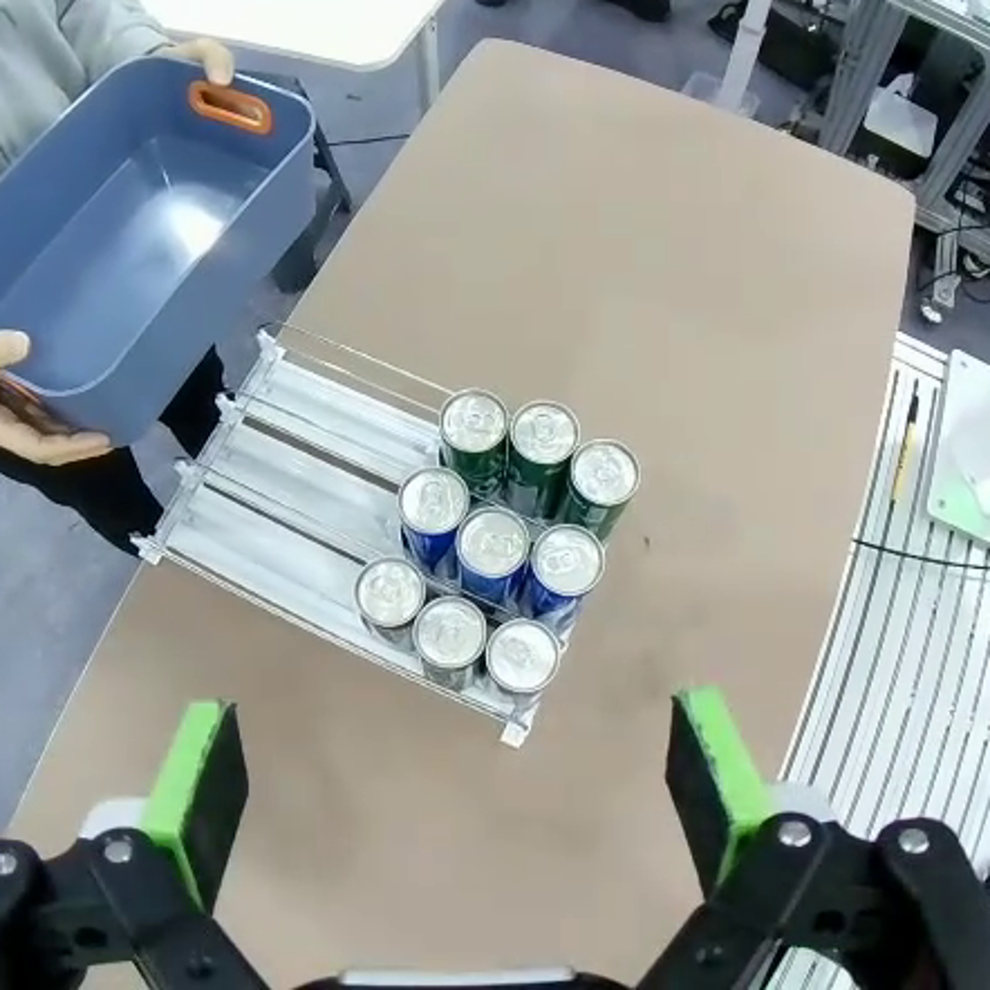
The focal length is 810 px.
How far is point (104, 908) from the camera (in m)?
0.087
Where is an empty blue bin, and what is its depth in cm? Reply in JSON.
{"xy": [106, 251], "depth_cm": 57.9}
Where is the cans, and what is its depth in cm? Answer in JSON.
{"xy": [500, 554], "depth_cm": 55.6}
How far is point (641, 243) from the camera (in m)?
0.825
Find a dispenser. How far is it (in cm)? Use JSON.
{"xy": [287, 487], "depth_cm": 72.2}
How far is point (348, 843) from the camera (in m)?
0.610
